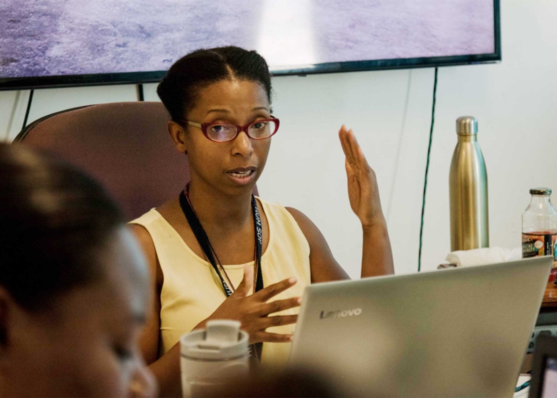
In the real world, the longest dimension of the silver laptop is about 34 cm.
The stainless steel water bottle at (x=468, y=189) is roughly 8 cm across.
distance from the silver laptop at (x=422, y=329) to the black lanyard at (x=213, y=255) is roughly 59 cm
